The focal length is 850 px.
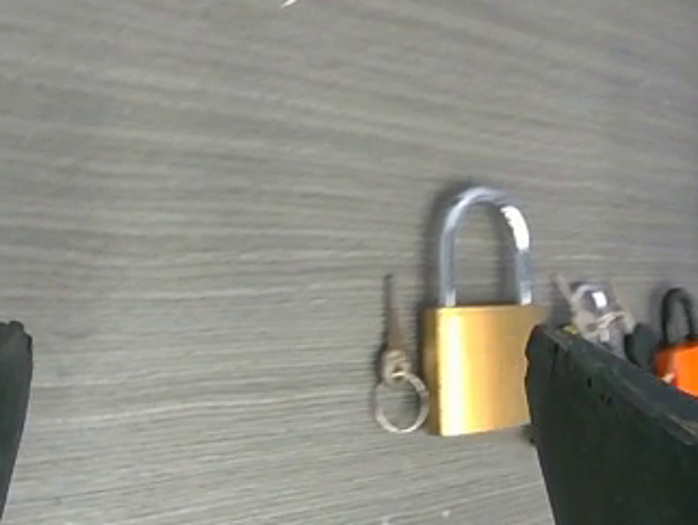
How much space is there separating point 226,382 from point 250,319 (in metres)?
0.023

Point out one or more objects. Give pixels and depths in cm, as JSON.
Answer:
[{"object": "single silver key", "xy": [393, 350], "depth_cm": 33.2}]

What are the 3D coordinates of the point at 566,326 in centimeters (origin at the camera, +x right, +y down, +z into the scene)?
(9.8, 2.9, 39.4)

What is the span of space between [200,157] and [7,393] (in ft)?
0.506

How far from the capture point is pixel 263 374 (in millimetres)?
292

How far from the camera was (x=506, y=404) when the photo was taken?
13.83 inches

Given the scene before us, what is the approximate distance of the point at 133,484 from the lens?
258 millimetres

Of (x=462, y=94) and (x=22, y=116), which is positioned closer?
(x=22, y=116)

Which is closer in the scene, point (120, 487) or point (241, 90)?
point (120, 487)

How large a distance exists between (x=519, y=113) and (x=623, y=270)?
0.360ft

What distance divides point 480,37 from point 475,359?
141 mm

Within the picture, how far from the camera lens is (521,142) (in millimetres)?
392

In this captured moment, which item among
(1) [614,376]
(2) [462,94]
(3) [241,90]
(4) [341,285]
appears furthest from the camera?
(2) [462,94]

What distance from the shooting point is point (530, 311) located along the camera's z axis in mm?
364

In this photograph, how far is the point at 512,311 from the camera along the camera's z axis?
35.6 cm

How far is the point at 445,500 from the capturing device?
13.86 inches

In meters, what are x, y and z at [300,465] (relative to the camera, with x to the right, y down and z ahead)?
(-0.018, 0.071, 0.302)

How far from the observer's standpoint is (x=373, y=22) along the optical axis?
1.087 ft
